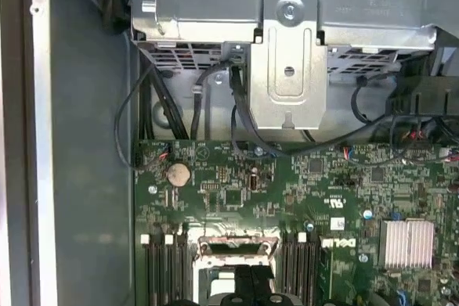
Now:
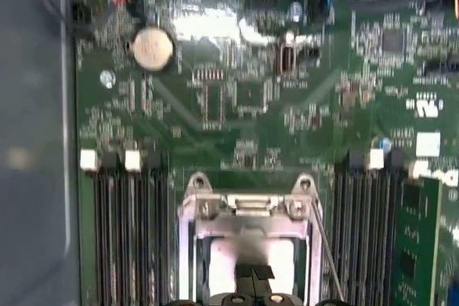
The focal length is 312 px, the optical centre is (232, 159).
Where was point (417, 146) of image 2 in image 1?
[331, 224]
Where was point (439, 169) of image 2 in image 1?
[344, 238]
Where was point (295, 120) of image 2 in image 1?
[259, 211]
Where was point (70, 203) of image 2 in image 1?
[131, 260]
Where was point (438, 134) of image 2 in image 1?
[343, 217]
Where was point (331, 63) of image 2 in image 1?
[280, 178]
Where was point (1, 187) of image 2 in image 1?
[111, 263]
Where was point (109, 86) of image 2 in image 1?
[153, 193]
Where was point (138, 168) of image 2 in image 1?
[171, 243]
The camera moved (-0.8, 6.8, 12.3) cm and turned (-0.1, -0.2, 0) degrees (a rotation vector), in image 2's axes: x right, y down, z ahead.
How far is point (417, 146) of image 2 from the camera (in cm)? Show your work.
In image 1: (331, 224)
Lens distortion: small
Corrected for the turn = (331, 224) rotated by (0.1, 0.2, 0) degrees = (332, 224)
Parallax in x = 332 − 417 = -85 px
Pixels from centre = 332 − 232 = 100 px
Depth = (focal length × move right − pixels from centre × move ahead) / parallax = (312 × (-0.8) − 100 × 12.3) / (-85) = (-249.6 − 1230) / (-85) = -1479.6 / (-85) = 17.4 cm
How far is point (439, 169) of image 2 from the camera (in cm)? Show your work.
In image 1: (344, 238)
Lens distortion: small
Corrected for the turn = (344, 238) rotated by (0.1, 0.2, 0) degrees = (345, 238)
Parallax in x = 345 − 439 = -94 px
Pixels from centre = 345 − 232 = 113 px
Depth = (focal length × move right − pixels from centre × move ahead) / parallax = (312 × (-0.8) − 113 × 12.3) / (-94) = (-249.6 − 1389.9) / (-94) = -1639.5 / (-94) = 17.4 cm
